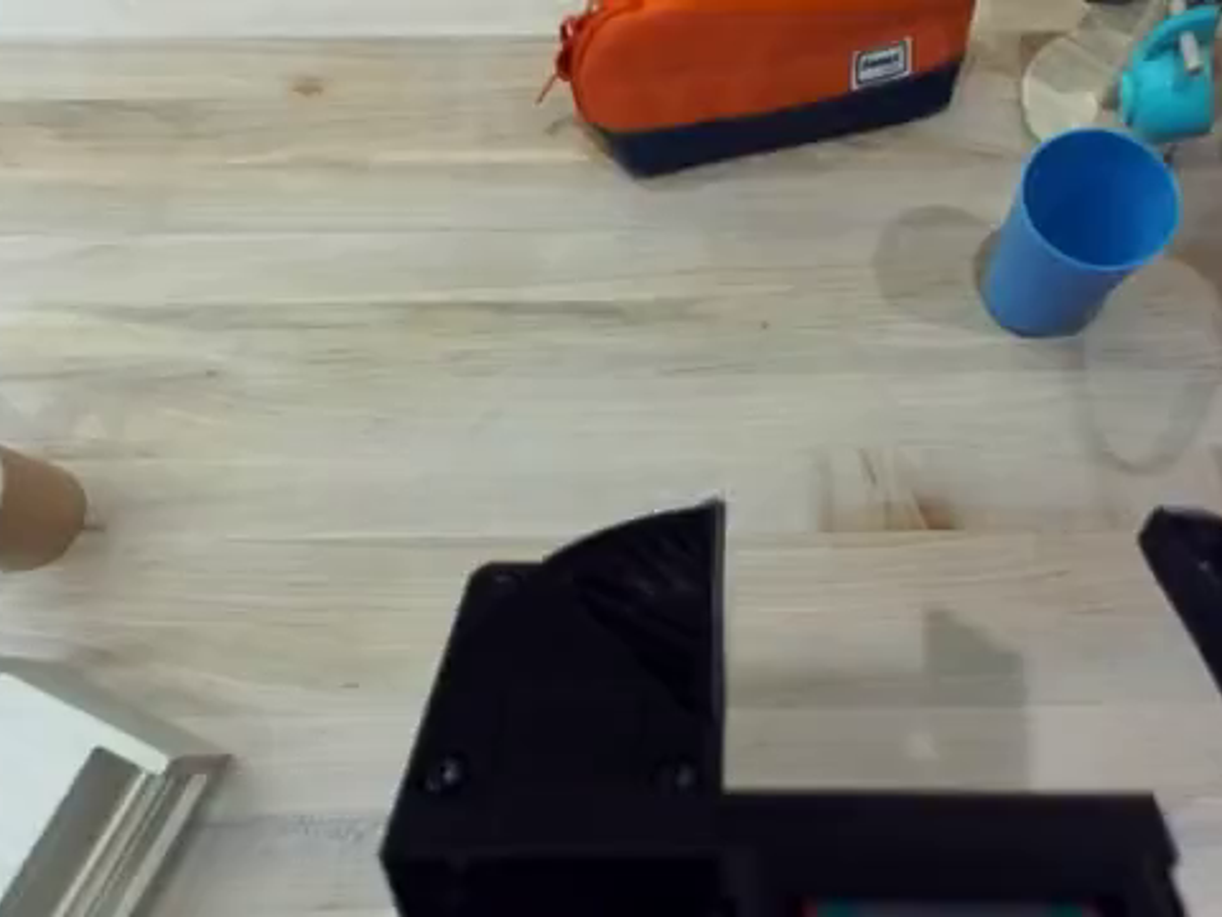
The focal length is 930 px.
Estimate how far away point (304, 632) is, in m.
0.486
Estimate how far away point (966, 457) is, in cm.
51.1
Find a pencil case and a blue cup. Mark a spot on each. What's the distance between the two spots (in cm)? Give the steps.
Pencil case: pixel (711, 80), depth ≈ 50.5 cm
Blue cup: pixel (1088, 227), depth ≈ 50.1 cm
Difference in the image plane ≈ 21.9 cm
Depth difference = 50.5 − 50.1 = 0.4 cm
Distance = √(difference in the image plane² + depth difference²) = √(21.9² + 0.4²) = 21.9 cm
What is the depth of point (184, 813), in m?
0.450
